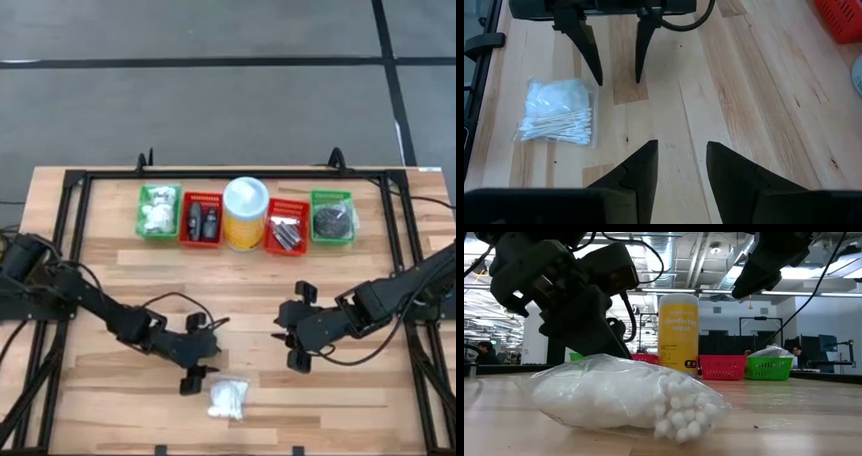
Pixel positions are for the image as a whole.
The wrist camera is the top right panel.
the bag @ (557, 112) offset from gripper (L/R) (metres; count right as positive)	-0.14
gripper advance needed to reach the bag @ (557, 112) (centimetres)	13
